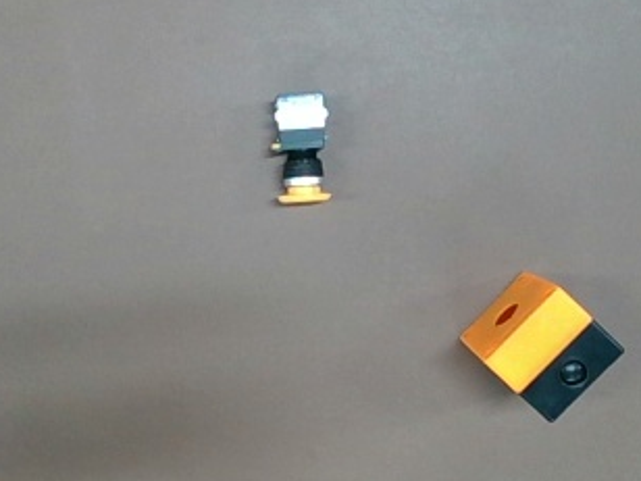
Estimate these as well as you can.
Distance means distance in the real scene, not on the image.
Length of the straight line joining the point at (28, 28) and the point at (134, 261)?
approximately 18.9 centimetres
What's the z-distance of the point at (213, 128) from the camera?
approximately 59.4 centimetres
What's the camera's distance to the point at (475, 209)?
approximately 61.6 centimetres
